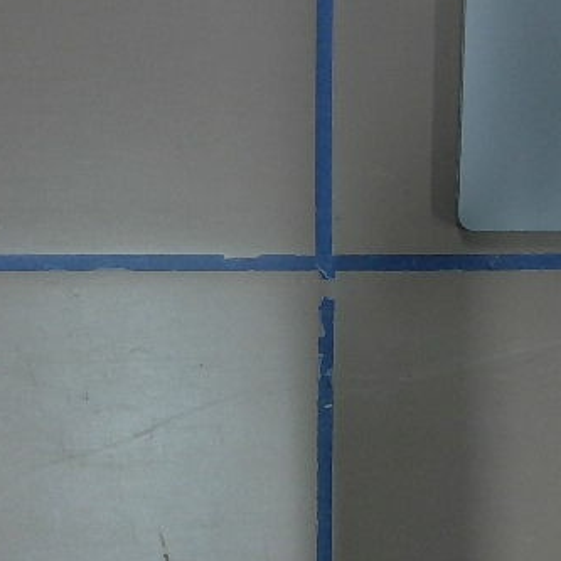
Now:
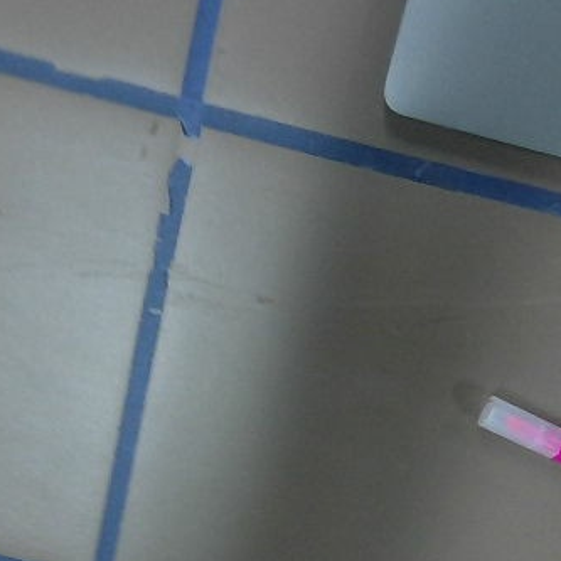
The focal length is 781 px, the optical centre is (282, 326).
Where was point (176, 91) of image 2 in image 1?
[312, 252]
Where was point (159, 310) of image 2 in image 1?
[330, 404]
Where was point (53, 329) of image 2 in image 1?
[254, 437]
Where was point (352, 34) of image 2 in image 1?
[425, 184]
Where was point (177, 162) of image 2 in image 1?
[323, 299]
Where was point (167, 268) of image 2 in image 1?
[330, 373]
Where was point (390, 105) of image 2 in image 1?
[464, 226]
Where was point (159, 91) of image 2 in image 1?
[301, 255]
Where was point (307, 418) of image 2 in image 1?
[452, 455]
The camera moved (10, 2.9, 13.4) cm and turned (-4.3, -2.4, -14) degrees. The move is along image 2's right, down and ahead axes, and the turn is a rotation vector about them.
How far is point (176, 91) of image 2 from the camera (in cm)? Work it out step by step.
Same point in image 1: (312, 252)
Lens distortion: small
Corrected for the turn = (312, 252) rotated by (4.3, 2.4, 14) degrees = (369, 206)
Shift in x = 369 - 176 = 193 px
Pixels from centre = 369 - 282 = 87 px
Depth = (focal length · move right - pixels from centre · move ahead) / shift = (781 · 10 - 87 · 13.4) / 193 = (7810 - 1165.8) / 193 = 6644.2 / 193 = 34.4 cm
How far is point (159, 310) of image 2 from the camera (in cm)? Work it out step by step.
Same point in image 1: (330, 404)
Lens distortion: small
Corrected for the turn = (330, 404) rotated by (4.3, 2.4, 14) degrees = (349, 359)
Shift in x = 349 - 159 = 190 px
Pixels from centre = 349 - 282 = 67 px
Depth = (focal length · move right - pixels from centre · move ahead) / shift = (781 · 10 - 67 · 13.4) / 190 = (7810 - 897.8) / 190 = 6912.2 / 190 = 36.4 cm
